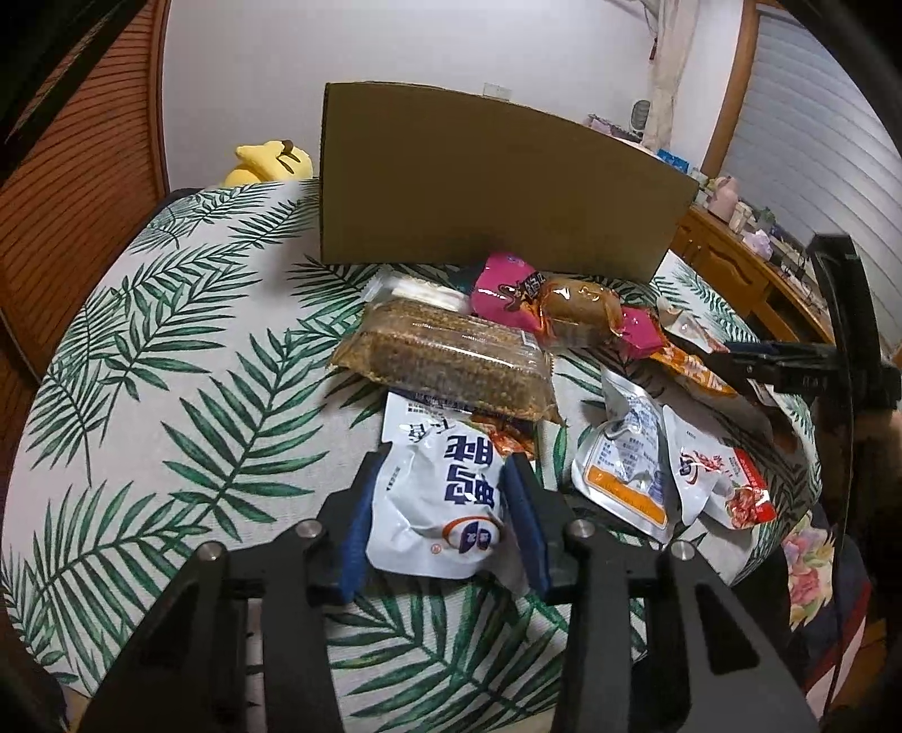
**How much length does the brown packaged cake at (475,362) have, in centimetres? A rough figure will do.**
9 centimetres.

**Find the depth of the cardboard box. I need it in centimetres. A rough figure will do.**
18 centimetres.

